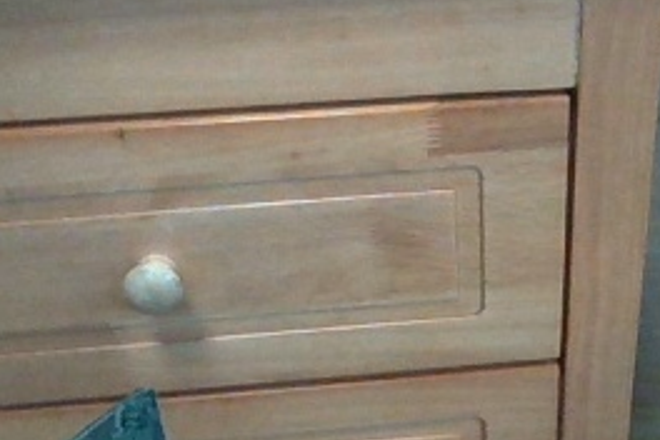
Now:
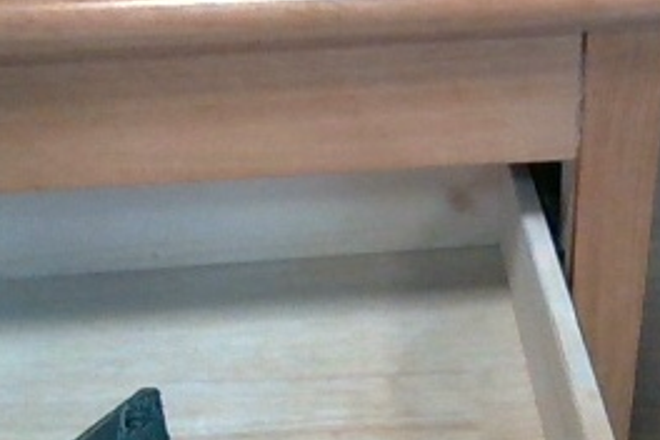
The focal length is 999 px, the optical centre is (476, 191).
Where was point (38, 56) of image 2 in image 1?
out of view
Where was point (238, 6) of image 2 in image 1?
out of view
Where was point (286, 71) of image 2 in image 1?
out of view
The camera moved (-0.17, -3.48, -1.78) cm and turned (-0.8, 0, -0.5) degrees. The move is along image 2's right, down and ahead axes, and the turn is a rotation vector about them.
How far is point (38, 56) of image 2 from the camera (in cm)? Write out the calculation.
Same point in image 1: out of view, so can't triangulate
Depth by eye ≈ 37.4 cm
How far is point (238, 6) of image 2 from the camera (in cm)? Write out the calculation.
Same point in image 1: out of view, so can't triangulate
Depth by eye ≈ 37.1 cm
